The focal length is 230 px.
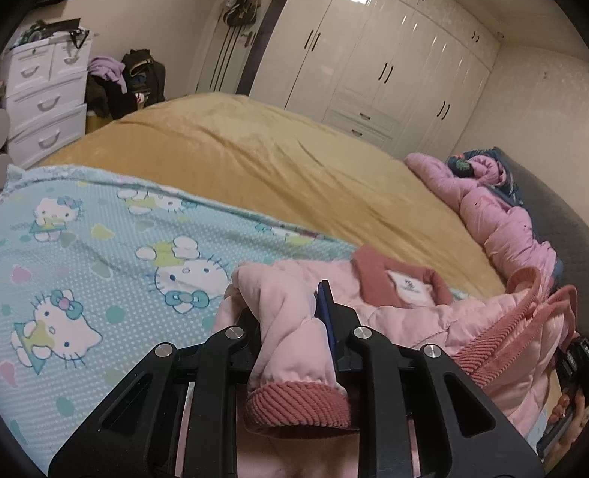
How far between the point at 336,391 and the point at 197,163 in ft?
1.589

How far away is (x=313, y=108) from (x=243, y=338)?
2419mm

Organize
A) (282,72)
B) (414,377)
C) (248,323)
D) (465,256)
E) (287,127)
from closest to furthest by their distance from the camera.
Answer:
(414,377)
(248,323)
(465,256)
(287,127)
(282,72)

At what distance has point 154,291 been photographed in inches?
8.54

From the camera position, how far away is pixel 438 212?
0.907 metres

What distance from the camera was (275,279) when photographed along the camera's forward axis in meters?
0.100

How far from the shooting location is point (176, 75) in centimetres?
196.1

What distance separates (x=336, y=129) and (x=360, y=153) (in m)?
1.333

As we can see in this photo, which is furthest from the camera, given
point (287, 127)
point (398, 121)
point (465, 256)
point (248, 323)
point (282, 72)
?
point (398, 121)

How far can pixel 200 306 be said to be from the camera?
231 millimetres

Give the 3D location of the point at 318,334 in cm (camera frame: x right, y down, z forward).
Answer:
(0.8, 3.4, 7.7)

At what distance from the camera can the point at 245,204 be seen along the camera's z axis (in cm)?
39.4

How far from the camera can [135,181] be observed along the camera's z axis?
0.312 metres

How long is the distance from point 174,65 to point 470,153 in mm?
2973

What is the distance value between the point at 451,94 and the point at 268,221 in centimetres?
276.0

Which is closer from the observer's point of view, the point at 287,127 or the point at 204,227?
the point at 204,227

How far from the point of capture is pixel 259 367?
0.068 meters

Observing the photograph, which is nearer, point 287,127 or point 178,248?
point 178,248

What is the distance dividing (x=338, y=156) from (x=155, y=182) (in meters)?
0.713

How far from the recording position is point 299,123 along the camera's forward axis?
3.612 feet

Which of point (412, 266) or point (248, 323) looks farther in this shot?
point (412, 266)

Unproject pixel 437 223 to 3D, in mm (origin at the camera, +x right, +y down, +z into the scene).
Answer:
(559, -60, 777)

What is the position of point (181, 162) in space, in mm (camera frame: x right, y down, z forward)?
(-234, -156, 418)
